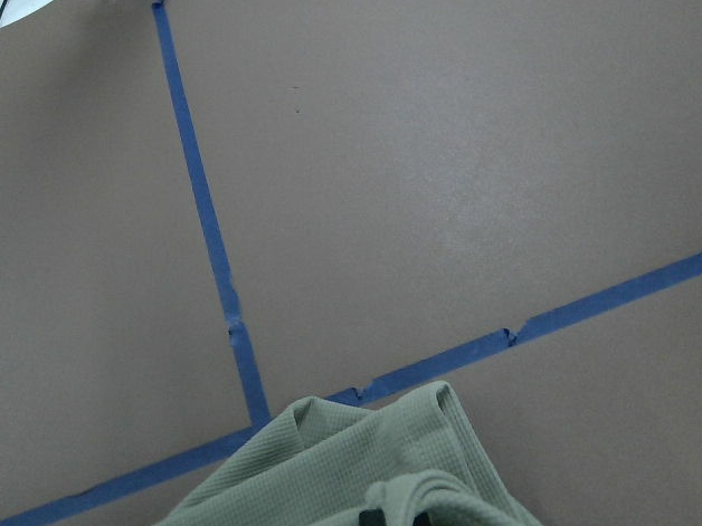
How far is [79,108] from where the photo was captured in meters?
0.374

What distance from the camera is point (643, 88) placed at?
29.5 cm

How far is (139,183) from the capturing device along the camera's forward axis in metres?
0.332

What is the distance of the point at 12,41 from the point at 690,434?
0.537 meters

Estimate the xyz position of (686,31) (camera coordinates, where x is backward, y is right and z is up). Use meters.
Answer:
(-0.307, 0.201, 0.138)

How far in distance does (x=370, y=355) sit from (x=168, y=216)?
15.5cm

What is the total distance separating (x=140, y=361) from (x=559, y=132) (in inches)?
10.37

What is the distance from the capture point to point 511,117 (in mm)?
302

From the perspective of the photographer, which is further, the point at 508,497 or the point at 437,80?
the point at 437,80

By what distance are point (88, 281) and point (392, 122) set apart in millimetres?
206

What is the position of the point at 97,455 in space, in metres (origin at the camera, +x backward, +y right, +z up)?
(-0.258, -0.127, -0.096)

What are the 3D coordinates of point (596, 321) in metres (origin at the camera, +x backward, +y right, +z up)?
(-0.243, 0.115, -0.027)

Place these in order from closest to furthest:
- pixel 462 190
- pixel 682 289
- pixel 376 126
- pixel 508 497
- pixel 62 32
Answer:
pixel 508 497 < pixel 682 289 < pixel 462 190 < pixel 376 126 < pixel 62 32

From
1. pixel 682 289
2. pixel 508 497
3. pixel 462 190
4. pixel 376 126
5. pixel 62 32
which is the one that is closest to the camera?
pixel 508 497

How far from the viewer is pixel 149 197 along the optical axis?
1.070ft

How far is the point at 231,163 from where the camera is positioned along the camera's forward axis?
0.326m

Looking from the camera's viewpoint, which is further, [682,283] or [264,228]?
[264,228]

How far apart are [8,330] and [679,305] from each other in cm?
35.8

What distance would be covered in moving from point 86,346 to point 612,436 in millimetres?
268

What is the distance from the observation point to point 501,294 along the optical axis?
0.843 ft

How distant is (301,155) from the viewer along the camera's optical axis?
0.318m

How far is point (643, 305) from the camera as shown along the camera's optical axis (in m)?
0.242

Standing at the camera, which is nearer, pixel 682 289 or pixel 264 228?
pixel 682 289
